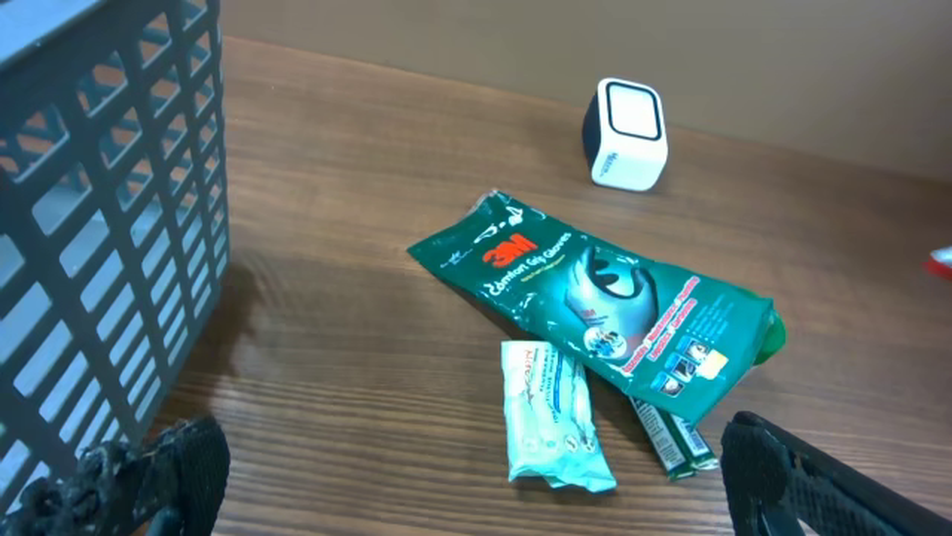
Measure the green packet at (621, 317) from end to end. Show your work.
True size ≈ 29.6 cm
Edge pixels: (426, 240), (748, 367)
Size in the image = √((748 - 426)² + (367 - 240)²) = 346 px
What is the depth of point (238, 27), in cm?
65.4
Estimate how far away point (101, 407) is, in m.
0.23
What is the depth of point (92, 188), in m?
0.17
